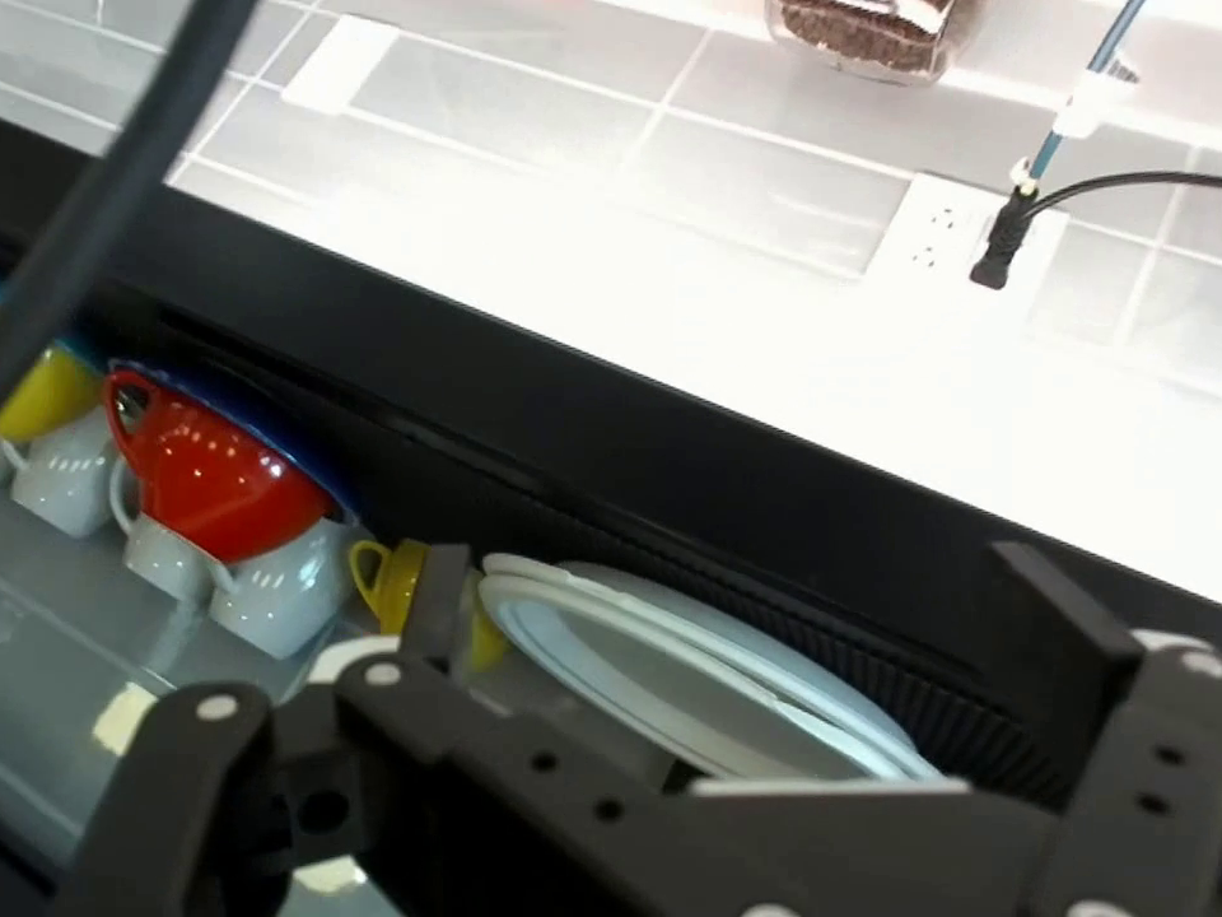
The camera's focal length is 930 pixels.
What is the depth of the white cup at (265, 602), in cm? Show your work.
Real size ≈ 8.7 cm
Endpoints: (216, 621), (349, 571)
Apparent size = √((349 - 216)² + (621 - 571)²) = 142 px
Distance = focal length × real size / apparent size = 930 × 8.7 / 142 = 57.0 cm
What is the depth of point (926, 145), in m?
0.753
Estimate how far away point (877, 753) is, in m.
0.305
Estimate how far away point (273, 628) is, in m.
0.598
